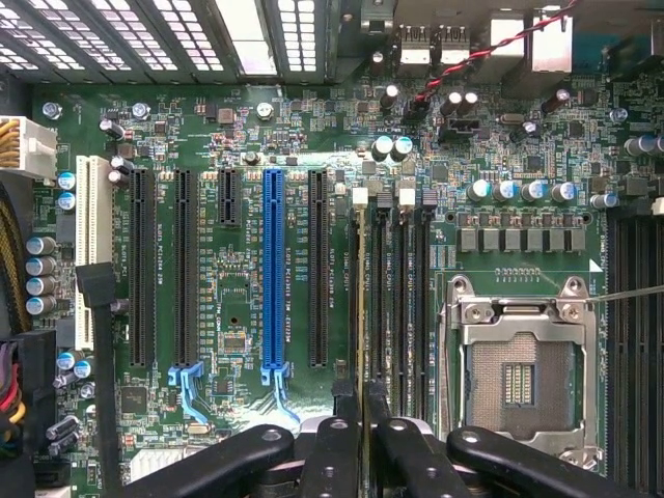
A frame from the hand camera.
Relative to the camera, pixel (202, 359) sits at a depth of 19.3 cm.
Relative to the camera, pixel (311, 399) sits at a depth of 19.3 cm.
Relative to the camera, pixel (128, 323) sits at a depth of 19.3 cm.
